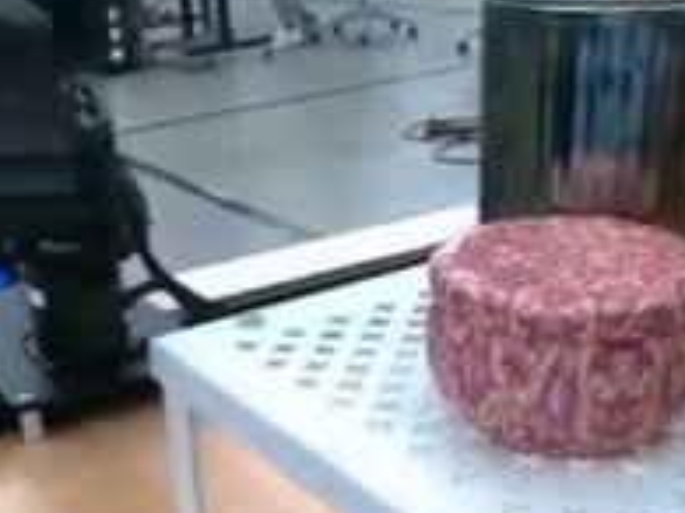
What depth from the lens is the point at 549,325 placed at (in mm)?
238

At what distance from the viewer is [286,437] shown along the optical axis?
0.269 metres

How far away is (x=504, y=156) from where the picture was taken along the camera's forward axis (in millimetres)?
312

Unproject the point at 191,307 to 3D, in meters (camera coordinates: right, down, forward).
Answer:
(-0.095, 0.032, 0.703)

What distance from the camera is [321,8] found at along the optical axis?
547.8 centimetres

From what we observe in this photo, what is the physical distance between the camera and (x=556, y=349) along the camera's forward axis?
0.783 ft

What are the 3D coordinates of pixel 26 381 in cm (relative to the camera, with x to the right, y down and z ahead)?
(-18.0, 7.0, 62.7)

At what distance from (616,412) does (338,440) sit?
2.40 inches

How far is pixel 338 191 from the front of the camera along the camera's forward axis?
4.073 meters

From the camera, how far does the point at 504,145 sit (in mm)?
311

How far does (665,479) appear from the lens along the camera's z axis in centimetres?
23.7

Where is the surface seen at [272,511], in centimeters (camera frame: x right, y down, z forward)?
(-3.3, 12.0, 52.6)

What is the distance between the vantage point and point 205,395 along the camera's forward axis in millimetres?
304
